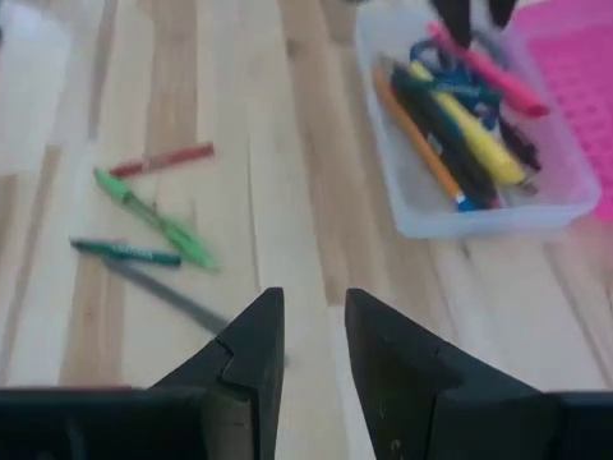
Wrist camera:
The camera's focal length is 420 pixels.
1. If you stretched a string from the spot at pixel 307,339 straight to the spot at pixel 598,337, how long would it be (centimetres)?
18.2 cm
2. If you stretched a string from the spot at pixel 567,196 straight to the spot at pixel 7,210, how long would it be (centimetres)?
42.6 cm
3. If you stretched a string from the spot at pixel 74,111 straight to the spot at pixel 390,318, how long would it be (centimetres)?
38.7 cm
4. In this picture, how far from the camera is the spot at pixel 74,111 (centimetres)?
36.8 cm
5. Order the spot at pixel 307,339 and the spot at pixel 7,210 by distance to the camera: which is closest?
the spot at pixel 307,339
